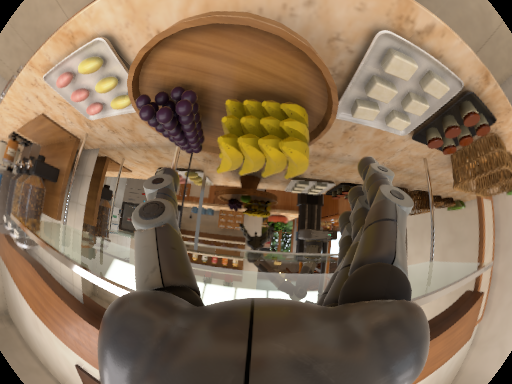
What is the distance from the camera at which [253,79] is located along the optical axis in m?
0.202

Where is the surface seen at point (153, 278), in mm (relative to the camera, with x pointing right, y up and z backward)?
(-42, -35, -60)

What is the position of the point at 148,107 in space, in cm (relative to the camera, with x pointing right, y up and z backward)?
(-13.5, 10.6, -18.4)

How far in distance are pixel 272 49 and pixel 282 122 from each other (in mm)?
88

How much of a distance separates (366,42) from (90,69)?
52.8 centimetres

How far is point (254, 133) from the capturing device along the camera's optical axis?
219 millimetres

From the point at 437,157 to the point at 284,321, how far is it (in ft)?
2.802

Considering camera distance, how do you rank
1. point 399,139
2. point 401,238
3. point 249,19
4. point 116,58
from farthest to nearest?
point 399,139 → point 116,58 → point 249,19 → point 401,238

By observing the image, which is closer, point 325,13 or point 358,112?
point 325,13

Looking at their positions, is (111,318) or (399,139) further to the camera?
(399,139)

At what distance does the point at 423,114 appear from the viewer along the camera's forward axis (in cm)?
28.6

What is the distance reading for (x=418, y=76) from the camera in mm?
201

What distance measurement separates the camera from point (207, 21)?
10.8 centimetres

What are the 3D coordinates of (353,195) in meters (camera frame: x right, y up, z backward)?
(0.087, -0.003, -0.146)

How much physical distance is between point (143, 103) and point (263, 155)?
17.6 centimetres

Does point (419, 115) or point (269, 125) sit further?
point (419, 115)

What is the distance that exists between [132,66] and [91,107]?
0.385 meters

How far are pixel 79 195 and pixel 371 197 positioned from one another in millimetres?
1113

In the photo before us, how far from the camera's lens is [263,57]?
0.165 meters

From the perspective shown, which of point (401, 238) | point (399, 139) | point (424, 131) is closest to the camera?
point (401, 238)

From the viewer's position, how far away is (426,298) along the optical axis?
153 mm

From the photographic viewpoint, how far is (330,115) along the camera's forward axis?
23.6 cm

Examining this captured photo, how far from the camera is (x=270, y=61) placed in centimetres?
17.0
